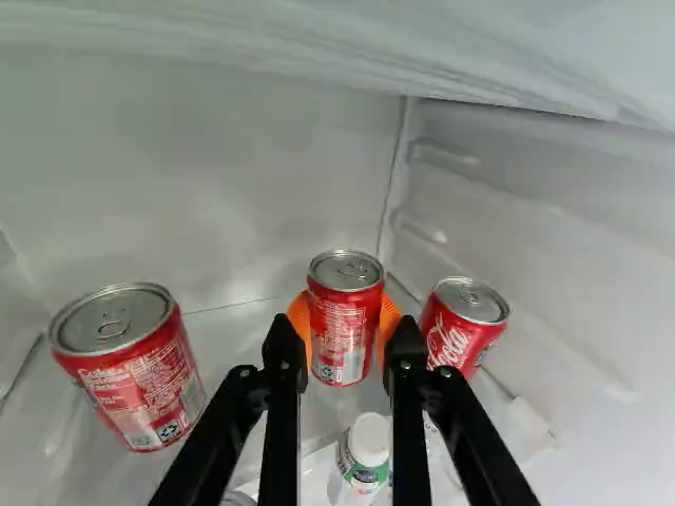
<question>Is the spot at (547, 451) nearer to the camera than the spot at (629, 274), or the other way round?</question>
<answer>spot at (629, 274)</answer>
<question>please estimate depth for the spot at (449, 222)
Answer in centimetres. Number only.</question>
<answer>27.6</answer>
<question>Could you estimate how far the spot at (485, 188) is from the camera? Answer in centimetres. Number only.</question>
<answer>23.3</answer>
<question>distance from camera to the spot at (527, 238)? Answer in centimetres. Number only.</question>
<answer>20.6</answer>
<question>Compared with the spot at (619, 435), is the spot at (391, 183) closer to the camera? (Y/N)</question>
<answer>N</answer>
<question>How far is the spot at (629, 274) away from the spot at (619, 435)? Answer in centimetres. Number only.</question>
<answer>11.6</answer>
<question>Taking depth into account, what's the distance between the spot at (527, 238) and the spot at (485, 188)? Answer in centimetres. Number only.</question>
<answer>6.0</answer>
